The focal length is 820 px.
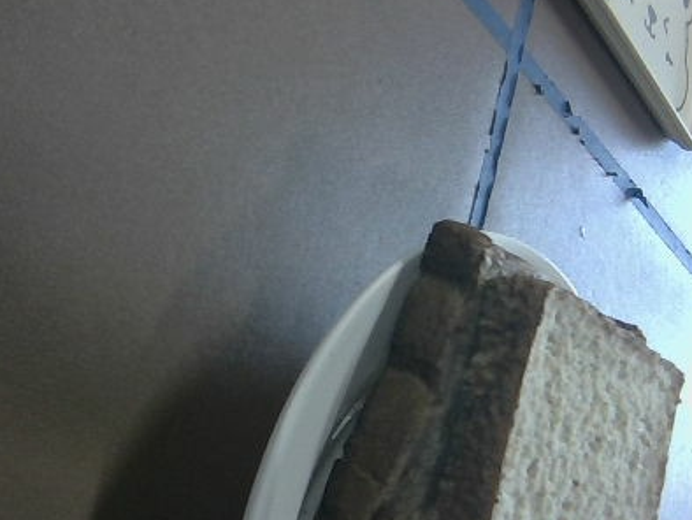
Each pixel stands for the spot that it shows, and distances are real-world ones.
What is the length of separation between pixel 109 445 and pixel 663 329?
0.329m

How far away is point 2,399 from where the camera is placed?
0.159m

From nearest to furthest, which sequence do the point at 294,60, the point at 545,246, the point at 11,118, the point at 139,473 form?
the point at 11,118, the point at 139,473, the point at 294,60, the point at 545,246

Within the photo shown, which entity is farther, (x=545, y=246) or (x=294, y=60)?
(x=545, y=246)

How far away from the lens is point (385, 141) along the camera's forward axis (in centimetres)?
25.6

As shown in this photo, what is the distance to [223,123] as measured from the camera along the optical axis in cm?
20.5

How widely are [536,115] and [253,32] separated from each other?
0.154m

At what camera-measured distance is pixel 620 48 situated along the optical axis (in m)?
0.375

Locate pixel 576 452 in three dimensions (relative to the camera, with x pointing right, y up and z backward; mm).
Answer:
(58, -48, -213)

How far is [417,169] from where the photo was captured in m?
0.269

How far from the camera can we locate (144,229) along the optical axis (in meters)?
0.186

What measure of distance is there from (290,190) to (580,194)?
17.9cm

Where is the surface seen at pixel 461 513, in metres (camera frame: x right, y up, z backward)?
(0.025, -0.056, -0.186)

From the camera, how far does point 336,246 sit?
0.238 metres

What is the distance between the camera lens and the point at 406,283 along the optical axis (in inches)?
8.00

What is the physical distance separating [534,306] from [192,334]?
0.081 metres

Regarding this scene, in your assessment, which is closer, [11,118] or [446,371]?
[11,118]

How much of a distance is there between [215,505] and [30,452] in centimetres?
5.4

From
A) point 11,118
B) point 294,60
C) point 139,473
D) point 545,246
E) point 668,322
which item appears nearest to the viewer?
point 11,118

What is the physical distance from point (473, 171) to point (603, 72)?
0.401 feet

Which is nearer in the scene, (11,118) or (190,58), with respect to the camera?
(11,118)

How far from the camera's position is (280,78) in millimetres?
220

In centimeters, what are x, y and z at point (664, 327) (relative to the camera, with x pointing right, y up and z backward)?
(16.1, -3.4, -43.2)
